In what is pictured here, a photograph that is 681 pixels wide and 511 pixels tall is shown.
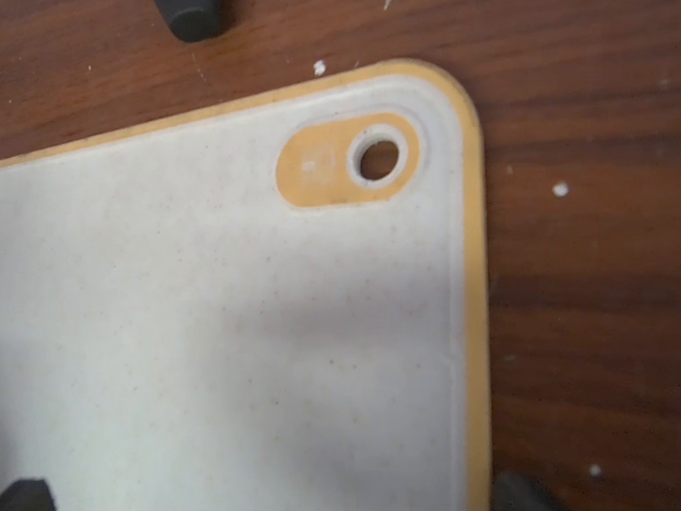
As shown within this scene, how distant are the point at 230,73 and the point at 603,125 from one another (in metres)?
0.113

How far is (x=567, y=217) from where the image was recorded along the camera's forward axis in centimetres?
11.3

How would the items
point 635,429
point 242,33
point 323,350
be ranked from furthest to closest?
point 242,33 → point 323,350 → point 635,429

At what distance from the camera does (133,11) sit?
18.8cm

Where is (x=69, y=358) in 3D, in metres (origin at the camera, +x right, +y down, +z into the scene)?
(-0.106, 0.038, 0.161)

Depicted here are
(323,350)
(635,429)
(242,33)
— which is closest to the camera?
(635,429)

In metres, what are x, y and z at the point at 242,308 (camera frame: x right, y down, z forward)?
(-0.031, 0.015, 0.137)

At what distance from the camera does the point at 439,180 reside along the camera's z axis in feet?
0.402

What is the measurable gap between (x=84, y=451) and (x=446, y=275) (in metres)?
0.136

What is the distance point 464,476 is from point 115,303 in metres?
0.123

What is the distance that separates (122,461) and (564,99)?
16.1 centimetres

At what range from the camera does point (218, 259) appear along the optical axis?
143 millimetres

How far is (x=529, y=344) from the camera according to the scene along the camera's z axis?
11.1 centimetres

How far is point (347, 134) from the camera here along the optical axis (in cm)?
13.4

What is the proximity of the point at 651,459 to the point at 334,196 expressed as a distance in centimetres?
8.5

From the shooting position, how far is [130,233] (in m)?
0.160

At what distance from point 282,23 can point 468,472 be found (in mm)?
136

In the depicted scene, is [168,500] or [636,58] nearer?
[636,58]

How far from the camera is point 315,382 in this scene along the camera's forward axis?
0.409 feet

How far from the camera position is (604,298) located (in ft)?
0.355

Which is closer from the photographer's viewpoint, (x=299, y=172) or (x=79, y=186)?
(x=299, y=172)

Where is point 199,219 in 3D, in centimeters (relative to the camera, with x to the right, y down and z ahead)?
(-4.9, -1.2, 14.9)
